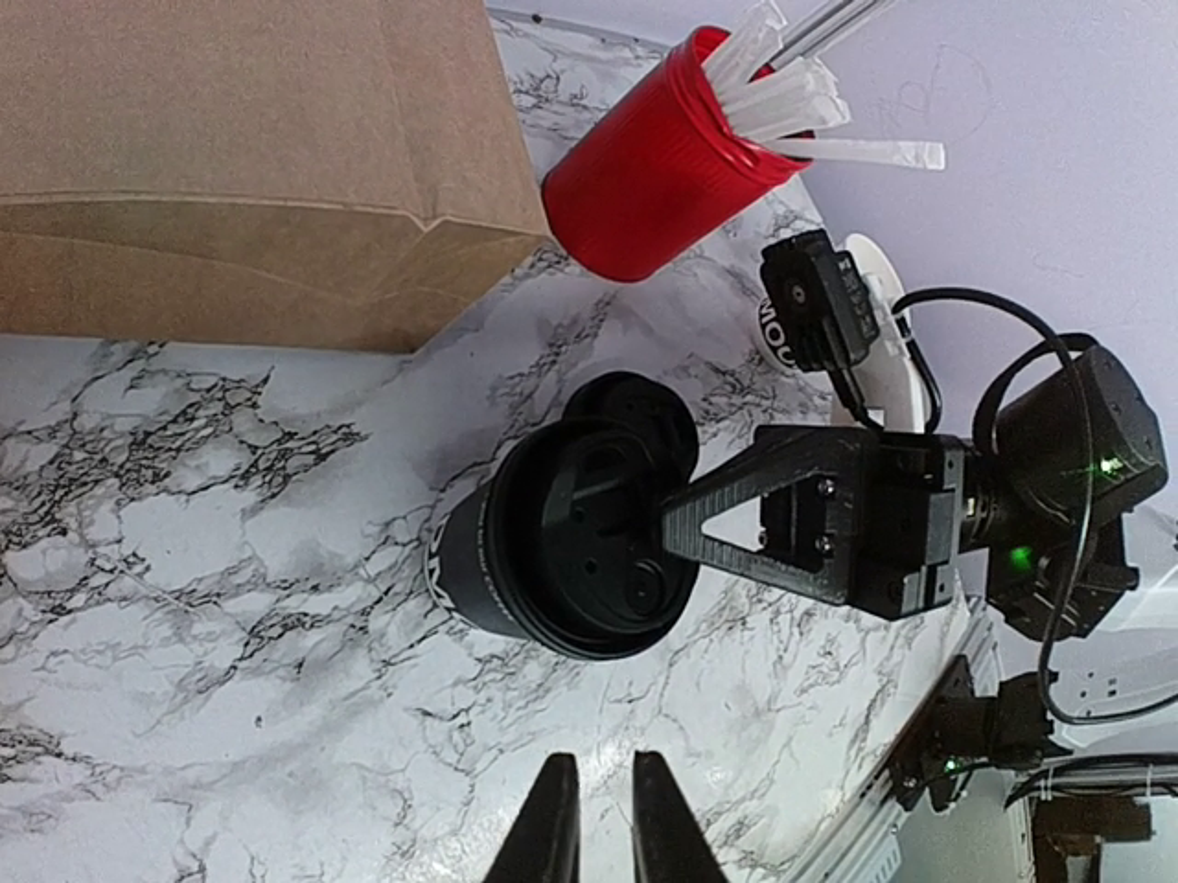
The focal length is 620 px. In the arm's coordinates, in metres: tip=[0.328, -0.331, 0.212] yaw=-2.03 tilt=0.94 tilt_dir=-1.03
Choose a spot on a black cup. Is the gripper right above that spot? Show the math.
Black cup: pixel (483, 561)
Going straight down, the gripper lands at: (340, 689)
Gap right in the image: about 0.024 m
Gap up in the image: about 0.050 m
Image right, in the arm's axes = (cos(yaw), sin(yaw)) = (cos(-2.03), sin(-2.03)) = (-0.443, -0.896)
Image up, in the arm's axes = (-sin(yaw), cos(yaw)) = (0.896, -0.443)
Move = gap right * image right + gap up * image up = 0.024 * (-0.443, -0.896) + 0.050 * (0.896, -0.443) = (0.034, -0.044) m
Goal = tip + move = (0.328, -0.331) + (0.034, -0.044) = (0.362, -0.375) m
Length of the move = sqrt(0.034^2 + (-0.044)^2) = 0.056 m
Lined up (within 0.02 m)? 0.056 >= 0.02, so no
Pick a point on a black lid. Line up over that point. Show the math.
Black lid: pixel (573, 554)
Going straight down, the gripper lands at: (340, 689)
Gap right in the image: about 0.047 m
Gap up in the image: about 0.052 m
Image right, in the arm's axes = (cos(yaw), sin(yaw)) = (cos(-2.03), sin(-2.03)) = (-0.443, -0.896)
Image up, in the arm's axes = (-sin(yaw), cos(yaw)) = (0.896, -0.443)
Move = gap right * image right + gap up * image up = 0.047 * (-0.443, -0.896) + 0.052 * (0.896, -0.443) = (0.026, -0.065) m
Goal = tip + move = (0.328, -0.331) + (0.026, -0.065) = (0.354, -0.396) m
Length of the move = sqrt(0.026^2 + (-0.065)^2) = 0.070 m
Already lined up (within 0.02 m)? 0.070 >= 0.02, so no
